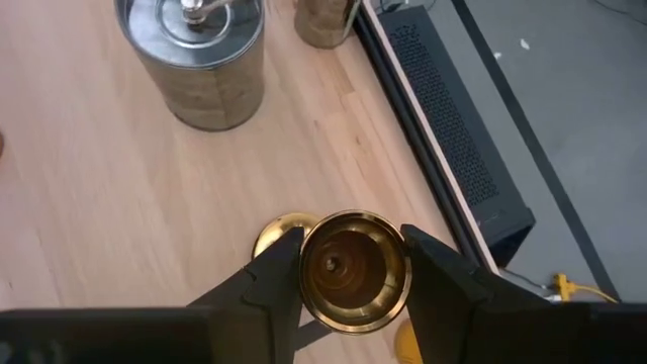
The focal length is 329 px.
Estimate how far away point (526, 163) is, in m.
1.452
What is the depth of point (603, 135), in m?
1.551
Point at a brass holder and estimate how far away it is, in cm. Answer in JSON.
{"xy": [348, 266], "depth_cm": 10.0}
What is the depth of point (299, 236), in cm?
9.4
